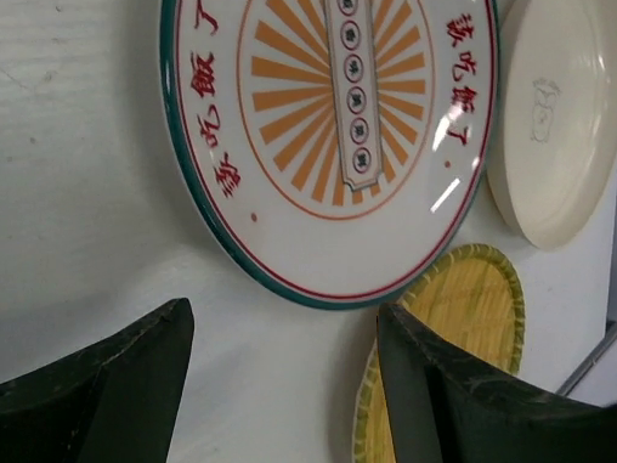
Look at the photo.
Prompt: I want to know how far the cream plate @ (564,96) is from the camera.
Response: 368 mm

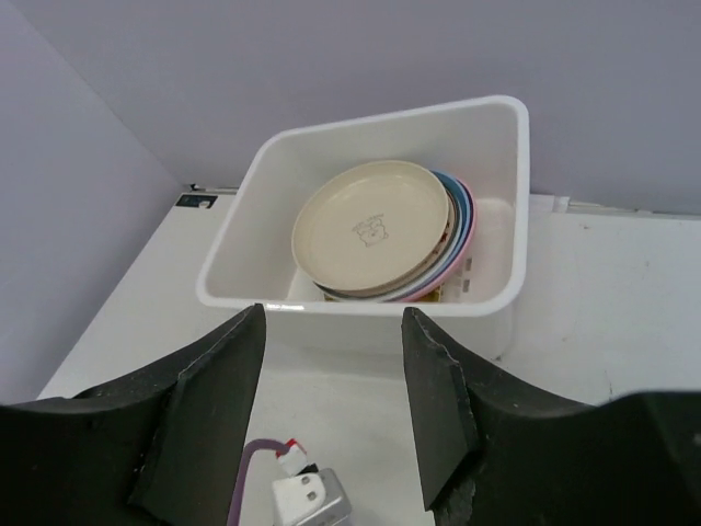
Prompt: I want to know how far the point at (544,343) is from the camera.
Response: 469 mm

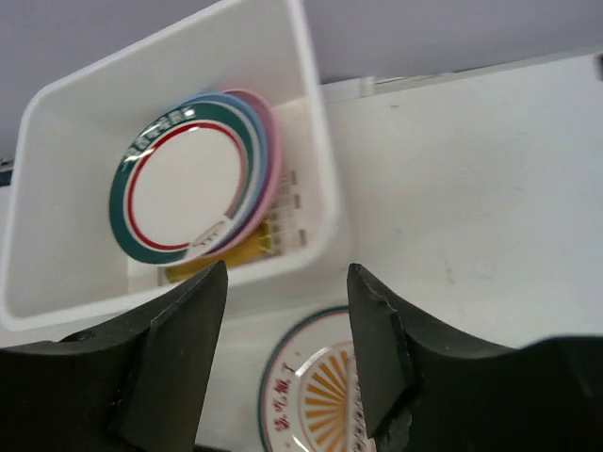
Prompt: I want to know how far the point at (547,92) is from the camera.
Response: 390 mm

